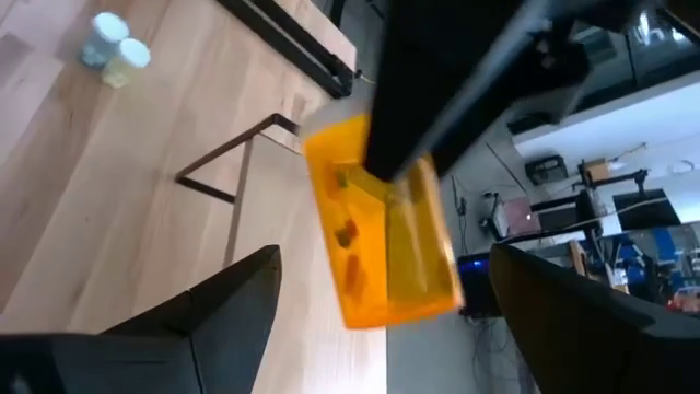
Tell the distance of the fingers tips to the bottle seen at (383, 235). 1 cm.
